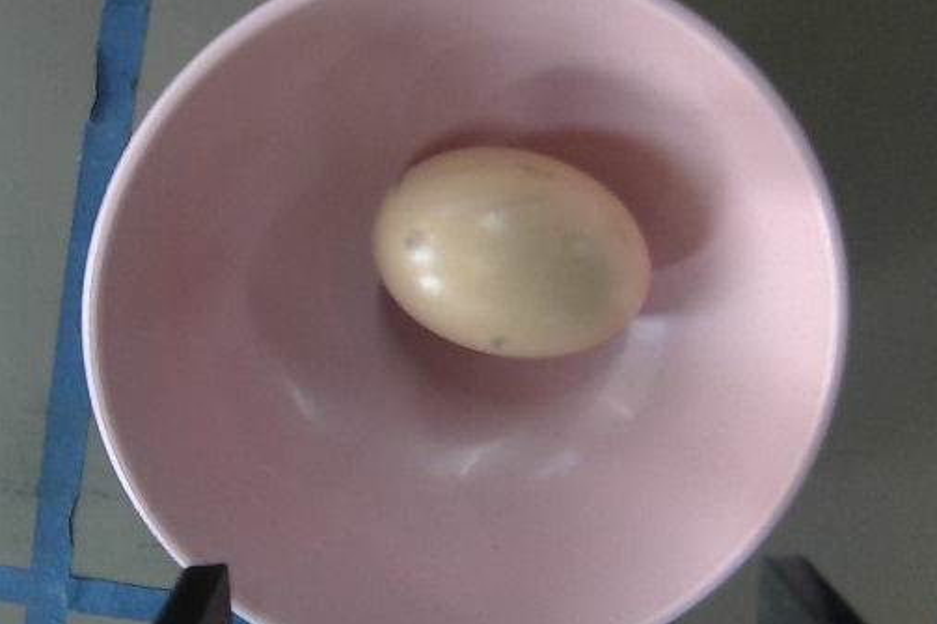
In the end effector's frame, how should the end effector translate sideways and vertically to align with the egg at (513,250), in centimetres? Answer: To line the gripper up with the egg at (513,250) in its own frame, it should move 0.5 cm right and 6.1 cm up.
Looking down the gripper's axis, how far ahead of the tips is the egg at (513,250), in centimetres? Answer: Along where the gripper points, the separation between its tips and the egg at (513,250) is 1.1 cm.
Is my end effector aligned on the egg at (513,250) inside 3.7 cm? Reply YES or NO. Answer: NO
